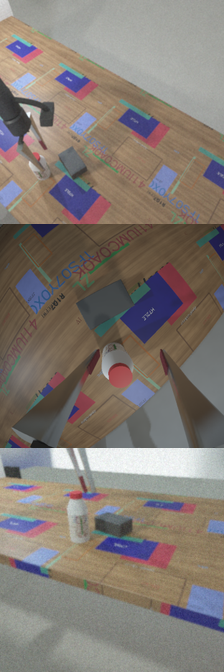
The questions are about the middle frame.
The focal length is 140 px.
[request] What depth does the camera see the block located at column 104, row 304 at?
[reply] 9.1in
[request] Tell me the distance from the camera to the bottle located at column 119, row 369.
[reply] 6.4in
[request] What's the range from the camera to the surface at column 155, row 308?
[reply] 10.8in
[request] Where along the depth axis is the surface at column 130, row 328, counting from the camera?
[reply] 10.9in
